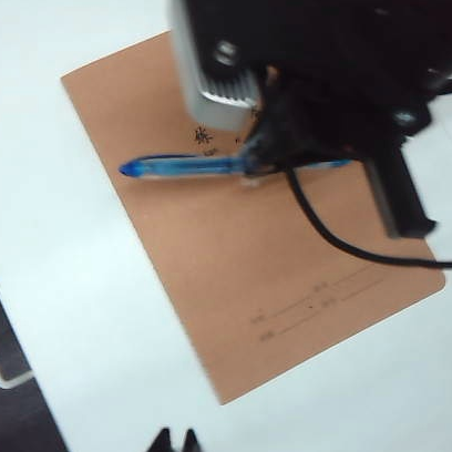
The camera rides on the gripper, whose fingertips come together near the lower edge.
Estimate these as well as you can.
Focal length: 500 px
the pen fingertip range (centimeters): 22
